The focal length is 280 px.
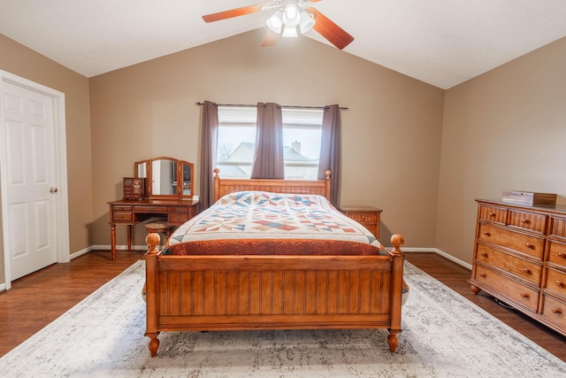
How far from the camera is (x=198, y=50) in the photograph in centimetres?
414

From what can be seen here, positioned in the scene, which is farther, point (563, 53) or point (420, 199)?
point (420, 199)

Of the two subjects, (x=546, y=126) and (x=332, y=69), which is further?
(x=332, y=69)

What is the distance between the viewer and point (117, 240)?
4301 millimetres

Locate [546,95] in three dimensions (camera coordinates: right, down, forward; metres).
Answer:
(2.65, -0.95, 2.79)

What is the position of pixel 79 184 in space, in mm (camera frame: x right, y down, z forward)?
(-2923, -63, 3969)

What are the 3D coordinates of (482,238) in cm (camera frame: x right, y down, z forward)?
(209, 52, 290)

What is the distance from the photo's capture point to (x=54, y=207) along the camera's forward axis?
11.8 ft

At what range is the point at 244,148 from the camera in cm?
436

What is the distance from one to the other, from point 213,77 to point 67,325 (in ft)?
11.3

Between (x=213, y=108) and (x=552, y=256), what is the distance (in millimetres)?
4094

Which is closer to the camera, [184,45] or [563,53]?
[563,53]

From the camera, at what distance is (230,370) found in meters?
1.78

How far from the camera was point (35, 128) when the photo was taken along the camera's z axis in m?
3.31

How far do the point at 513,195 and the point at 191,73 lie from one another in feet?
14.1

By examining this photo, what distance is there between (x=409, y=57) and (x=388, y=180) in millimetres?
1766

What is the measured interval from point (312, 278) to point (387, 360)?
75 centimetres

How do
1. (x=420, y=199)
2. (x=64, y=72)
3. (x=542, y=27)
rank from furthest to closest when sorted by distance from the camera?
1. (x=420, y=199)
2. (x=64, y=72)
3. (x=542, y=27)

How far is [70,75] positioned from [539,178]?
5749 mm

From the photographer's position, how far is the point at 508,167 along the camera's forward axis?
321 centimetres

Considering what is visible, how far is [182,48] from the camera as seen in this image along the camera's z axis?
4.06m

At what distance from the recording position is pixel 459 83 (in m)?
4.02

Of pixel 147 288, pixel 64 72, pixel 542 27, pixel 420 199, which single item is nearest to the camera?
pixel 147 288
